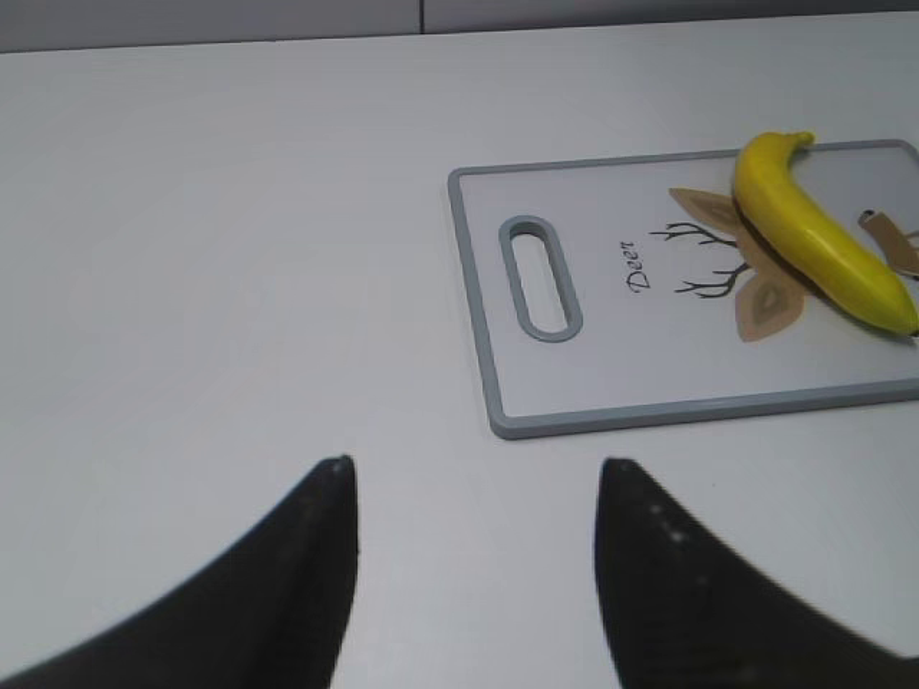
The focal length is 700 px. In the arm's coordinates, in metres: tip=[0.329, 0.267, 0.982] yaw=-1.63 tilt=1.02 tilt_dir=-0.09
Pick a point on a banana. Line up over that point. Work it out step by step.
Banana: pixel (786, 216)
Going straight down, the gripper lands: below the image
Error right in the image ≈ 0.211 m
Error up in the image ≈ 0.283 m
Image right, in the arm's axes = (cos(yaw), sin(yaw)) = (cos(-1.63), sin(-1.63)) = (-0.059, -0.998)
Image up, in the arm's axes = (-sin(yaw), cos(yaw)) = (0.998, -0.059)
Move = error right × image right + error up × image up = 0.211 × (-0.059, -0.998) + 0.283 × (0.998, -0.059) = (0.270, -0.227) m
Goal = tip + move = (0.329, 0.267) + (0.270, -0.227) = (0.599, 0.040) m
Length of the move = √(0.270² + (-0.227)²) = 0.353 m
Already lined up (within 0.02 m)? 0.353 ≥ 0.02, so no
